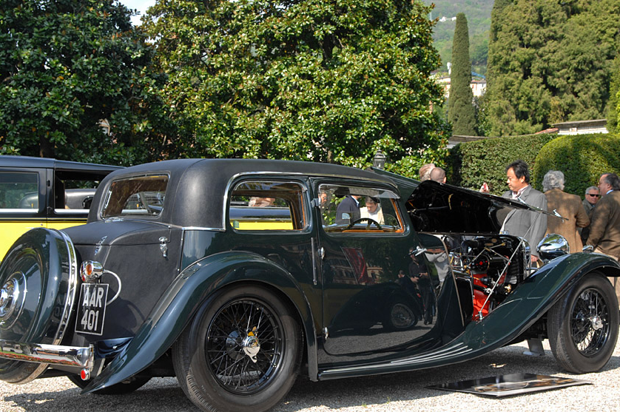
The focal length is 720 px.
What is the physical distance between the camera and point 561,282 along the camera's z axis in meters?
5.99

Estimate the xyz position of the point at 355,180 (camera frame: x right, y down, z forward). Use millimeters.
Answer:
(355, -202, 5592)

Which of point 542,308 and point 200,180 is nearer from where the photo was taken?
point 200,180

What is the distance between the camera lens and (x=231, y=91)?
23.6 m

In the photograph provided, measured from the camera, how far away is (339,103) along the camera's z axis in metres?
21.7

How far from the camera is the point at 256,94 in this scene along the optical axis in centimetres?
2320

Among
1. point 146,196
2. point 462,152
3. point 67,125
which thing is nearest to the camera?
point 146,196

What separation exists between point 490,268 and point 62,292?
3890mm

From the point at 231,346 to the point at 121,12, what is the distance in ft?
60.1

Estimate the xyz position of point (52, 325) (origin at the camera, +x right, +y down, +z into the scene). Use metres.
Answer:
(-1.61, 0.75, 4.48)

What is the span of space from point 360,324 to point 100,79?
46.8ft

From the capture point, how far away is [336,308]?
5.07 metres

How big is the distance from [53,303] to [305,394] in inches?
81.6

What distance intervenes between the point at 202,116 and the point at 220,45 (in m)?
2.94

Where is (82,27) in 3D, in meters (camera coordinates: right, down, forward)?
(-5.56, -4.35, 17.68)

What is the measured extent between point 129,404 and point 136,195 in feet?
5.11

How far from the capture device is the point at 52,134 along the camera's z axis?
1699 cm

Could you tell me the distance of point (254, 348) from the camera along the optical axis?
4.70 meters

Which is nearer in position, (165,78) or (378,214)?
(378,214)

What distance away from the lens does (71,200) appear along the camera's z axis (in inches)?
368

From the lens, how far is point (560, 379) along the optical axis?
19.3 ft

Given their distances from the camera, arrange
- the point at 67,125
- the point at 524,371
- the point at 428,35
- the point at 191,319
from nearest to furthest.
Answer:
the point at 191,319, the point at 524,371, the point at 67,125, the point at 428,35

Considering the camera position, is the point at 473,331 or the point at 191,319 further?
the point at 473,331
